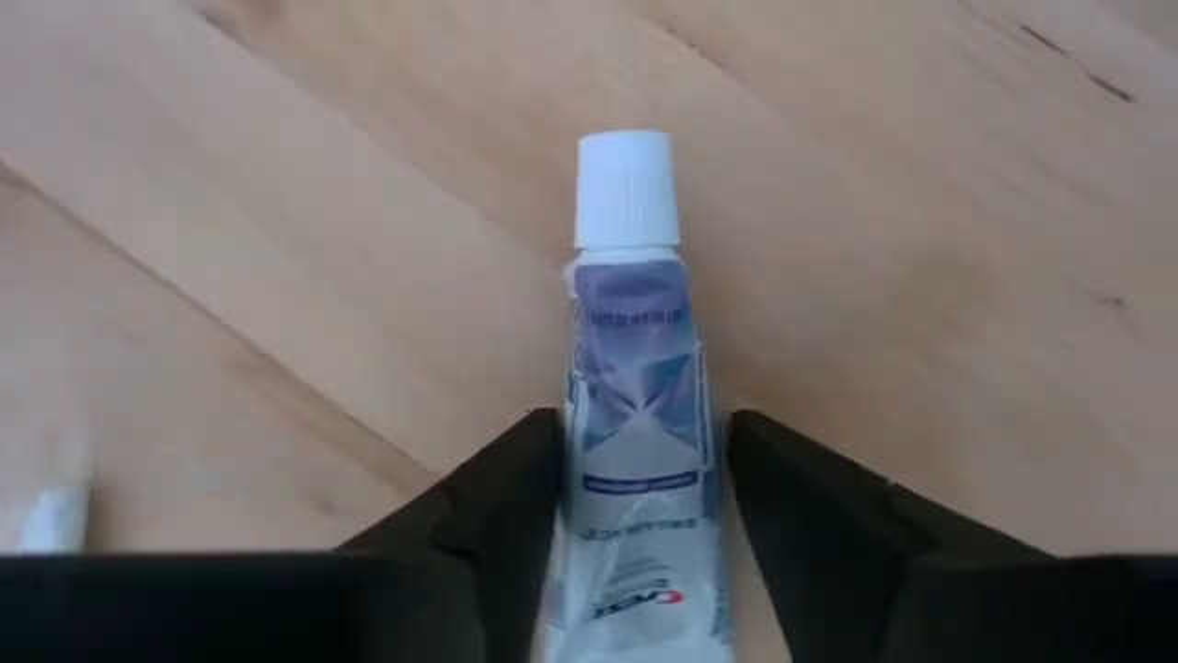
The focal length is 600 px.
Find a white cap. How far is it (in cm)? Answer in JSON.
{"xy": [628, 212], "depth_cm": 9.0}
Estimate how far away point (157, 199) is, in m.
0.113
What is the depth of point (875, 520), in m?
0.065
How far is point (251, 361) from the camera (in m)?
0.112
